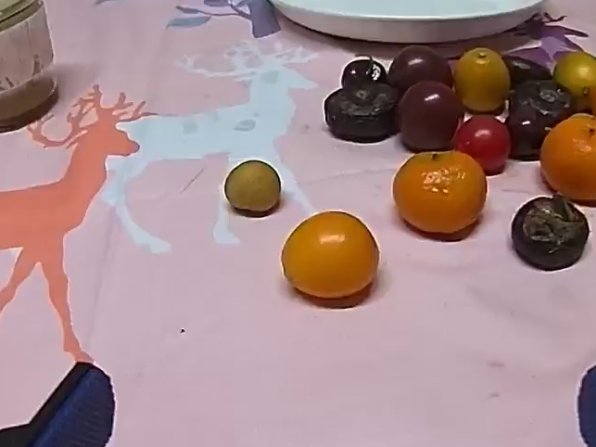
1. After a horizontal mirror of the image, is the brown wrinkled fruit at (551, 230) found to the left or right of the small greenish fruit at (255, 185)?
Left
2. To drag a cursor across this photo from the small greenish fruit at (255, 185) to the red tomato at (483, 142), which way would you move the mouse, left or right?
Right
